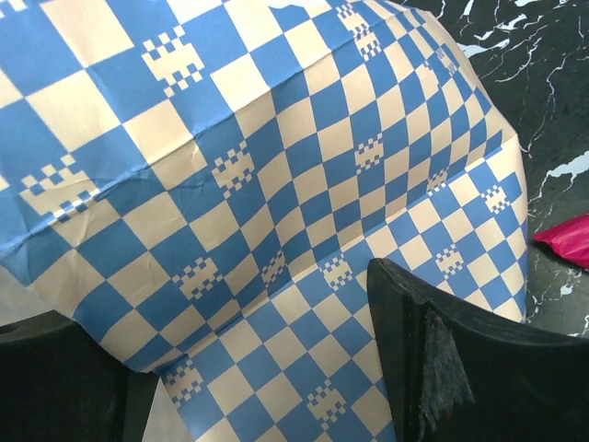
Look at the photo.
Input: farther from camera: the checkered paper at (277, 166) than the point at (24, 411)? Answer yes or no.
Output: yes
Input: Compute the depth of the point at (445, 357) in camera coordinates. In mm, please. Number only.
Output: 81
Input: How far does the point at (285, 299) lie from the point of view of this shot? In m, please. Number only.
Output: 0.130
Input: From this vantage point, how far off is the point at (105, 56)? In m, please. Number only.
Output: 0.077
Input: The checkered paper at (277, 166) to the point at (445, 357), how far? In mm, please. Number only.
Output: 65
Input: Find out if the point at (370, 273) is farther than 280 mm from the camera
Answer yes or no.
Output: no
